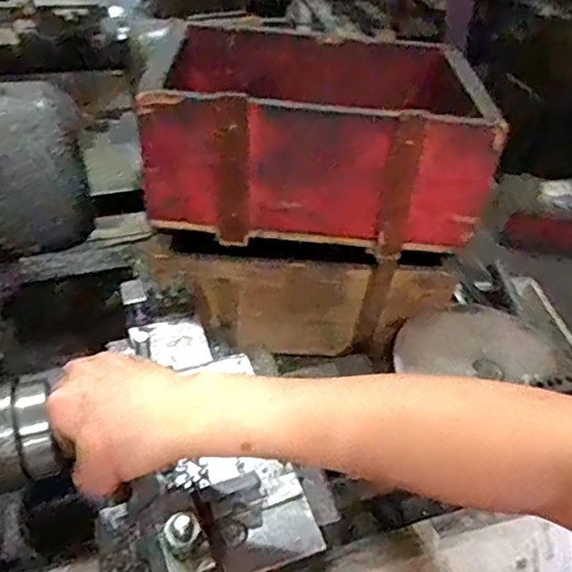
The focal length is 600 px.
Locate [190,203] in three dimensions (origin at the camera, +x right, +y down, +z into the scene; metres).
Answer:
(-0.100, -0.086, 0.623)

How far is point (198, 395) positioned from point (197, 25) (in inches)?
21.59

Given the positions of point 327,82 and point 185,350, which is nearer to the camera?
point 185,350

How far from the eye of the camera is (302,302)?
71.4 centimetres

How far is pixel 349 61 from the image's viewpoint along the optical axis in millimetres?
765

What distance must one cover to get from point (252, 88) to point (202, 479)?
1.829ft

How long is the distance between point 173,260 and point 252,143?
16.8cm

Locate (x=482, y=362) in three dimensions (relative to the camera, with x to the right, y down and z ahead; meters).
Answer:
(0.200, 0.078, 0.608)

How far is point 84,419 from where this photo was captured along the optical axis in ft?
1.165

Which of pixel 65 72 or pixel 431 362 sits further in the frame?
pixel 65 72

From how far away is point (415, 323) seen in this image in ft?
2.056

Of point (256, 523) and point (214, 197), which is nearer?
point (256, 523)

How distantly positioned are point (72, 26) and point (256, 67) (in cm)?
52.3

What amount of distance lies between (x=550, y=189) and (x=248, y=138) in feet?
6.363

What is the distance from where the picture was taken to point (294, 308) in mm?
719

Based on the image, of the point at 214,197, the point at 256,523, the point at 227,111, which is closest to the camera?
the point at 256,523

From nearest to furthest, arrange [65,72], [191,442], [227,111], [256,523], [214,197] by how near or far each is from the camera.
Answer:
[191,442] → [256,523] → [227,111] → [214,197] → [65,72]

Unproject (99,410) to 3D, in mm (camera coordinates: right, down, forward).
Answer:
(-111, 74, 353)

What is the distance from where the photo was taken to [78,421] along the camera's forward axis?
14.00 inches

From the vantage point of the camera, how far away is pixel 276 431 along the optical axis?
33.7cm

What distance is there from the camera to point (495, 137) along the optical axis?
577 millimetres

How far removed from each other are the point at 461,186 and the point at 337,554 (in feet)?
1.267

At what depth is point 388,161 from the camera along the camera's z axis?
589 mm
